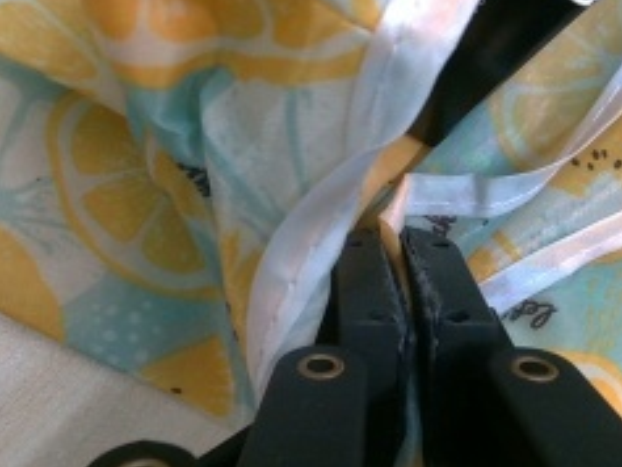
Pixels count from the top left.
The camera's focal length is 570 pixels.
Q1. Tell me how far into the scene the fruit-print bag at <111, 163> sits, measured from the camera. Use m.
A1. 0.090 m

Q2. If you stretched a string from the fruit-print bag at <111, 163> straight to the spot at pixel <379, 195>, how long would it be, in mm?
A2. 44 mm

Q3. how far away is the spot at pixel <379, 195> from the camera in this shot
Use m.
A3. 0.099 m

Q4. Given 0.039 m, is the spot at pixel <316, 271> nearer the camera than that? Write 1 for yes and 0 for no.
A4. 0

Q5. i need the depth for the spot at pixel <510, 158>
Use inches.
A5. 4.0 in

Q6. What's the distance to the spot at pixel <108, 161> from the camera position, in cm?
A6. 9.0 cm

